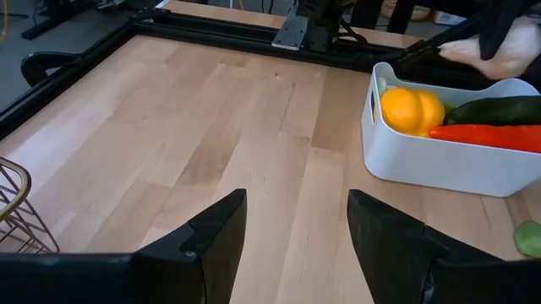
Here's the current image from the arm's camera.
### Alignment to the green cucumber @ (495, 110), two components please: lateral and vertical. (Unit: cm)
Adjust 22.4 cm to the right and 0.2 cm up.

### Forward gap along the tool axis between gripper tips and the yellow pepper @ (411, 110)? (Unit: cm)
18.3 cm from the fingertips.

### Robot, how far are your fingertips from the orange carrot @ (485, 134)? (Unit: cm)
25.9 cm.

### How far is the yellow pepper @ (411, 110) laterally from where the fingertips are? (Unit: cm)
Approximately 13.1 cm to the right.

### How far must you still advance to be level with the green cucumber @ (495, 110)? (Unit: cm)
18.9 cm forward.

